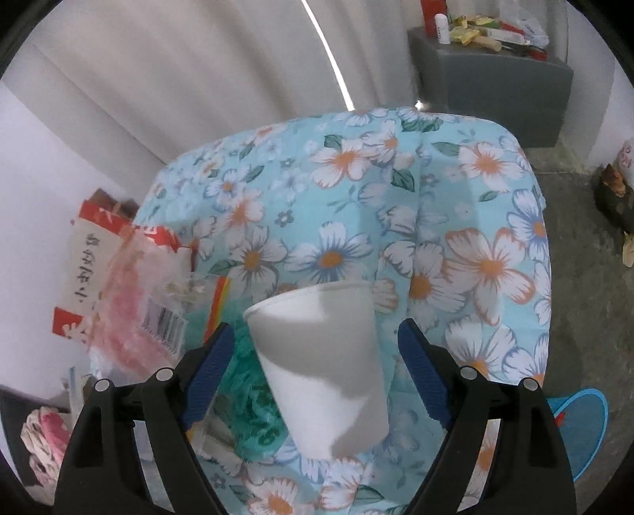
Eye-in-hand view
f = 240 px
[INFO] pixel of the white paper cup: 321,365
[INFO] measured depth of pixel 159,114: 838 mm.
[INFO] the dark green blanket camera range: Not found.
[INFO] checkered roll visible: No.
